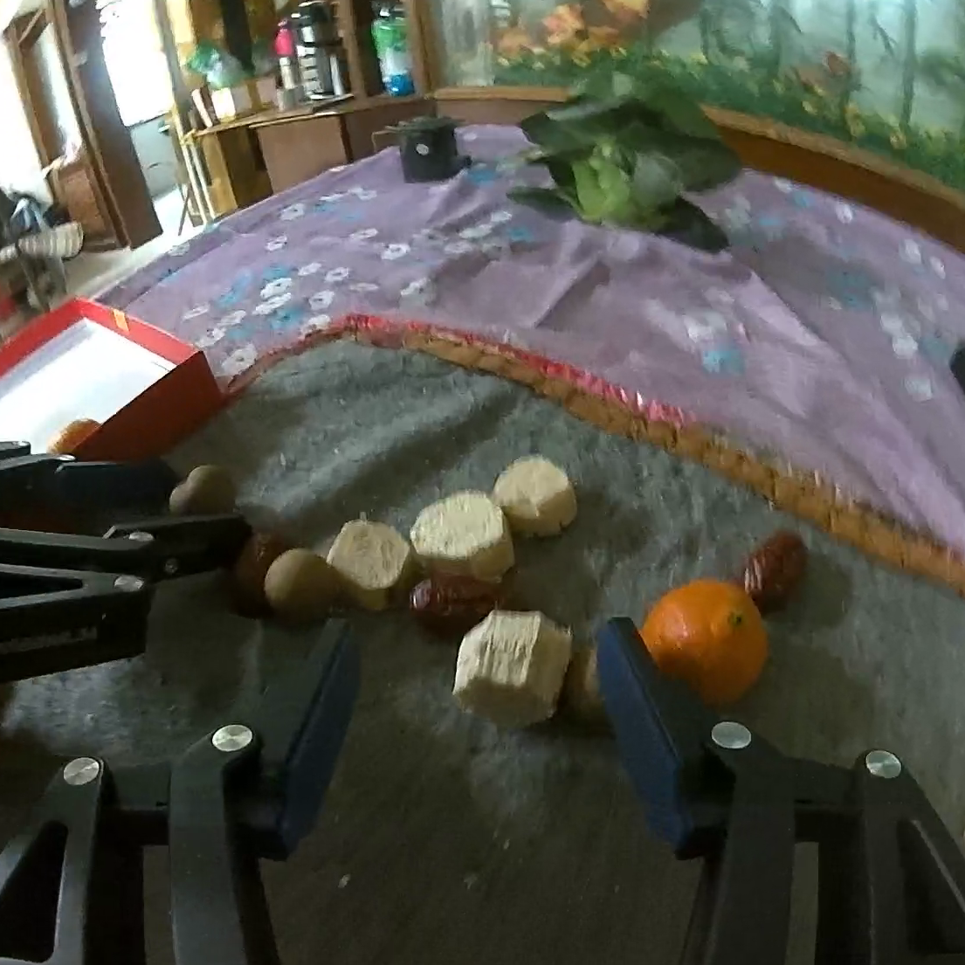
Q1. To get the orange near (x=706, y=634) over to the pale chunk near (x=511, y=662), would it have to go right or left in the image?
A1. left

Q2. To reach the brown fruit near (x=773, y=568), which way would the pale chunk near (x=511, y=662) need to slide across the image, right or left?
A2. right

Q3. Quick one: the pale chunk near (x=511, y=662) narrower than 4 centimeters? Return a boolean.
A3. true

